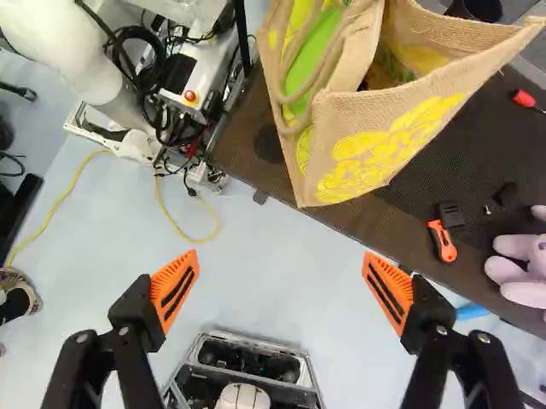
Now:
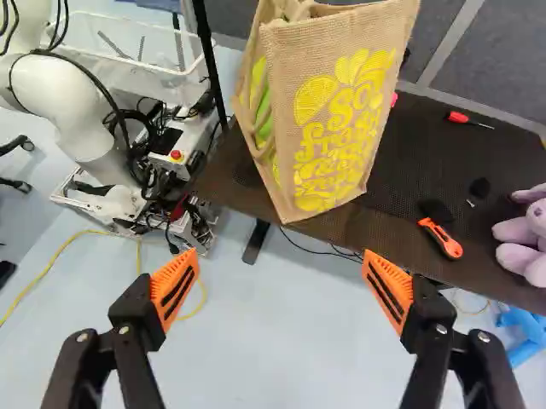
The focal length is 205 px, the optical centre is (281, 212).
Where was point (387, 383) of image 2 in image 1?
[357, 310]
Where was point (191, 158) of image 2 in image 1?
[207, 101]
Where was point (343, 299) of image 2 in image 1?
[338, 246]
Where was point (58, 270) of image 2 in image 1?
[83, 187]
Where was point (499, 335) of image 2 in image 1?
hidden
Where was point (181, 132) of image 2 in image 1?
[194, 62]
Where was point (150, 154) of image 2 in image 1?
[161, 91]
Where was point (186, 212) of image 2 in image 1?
[202, 162]
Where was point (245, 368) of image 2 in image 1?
[249, 285]
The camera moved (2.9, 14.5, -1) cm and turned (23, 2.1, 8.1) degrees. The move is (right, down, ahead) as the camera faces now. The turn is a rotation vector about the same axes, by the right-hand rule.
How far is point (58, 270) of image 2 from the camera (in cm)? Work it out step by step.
In image 1: (83, 187)
Lens distortion: too large to triangulate
Depth ≈ 95.6 cm
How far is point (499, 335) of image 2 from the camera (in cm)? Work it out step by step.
In image 1: hidden, so can't triangulate
Depth ≈ 95.3 cm
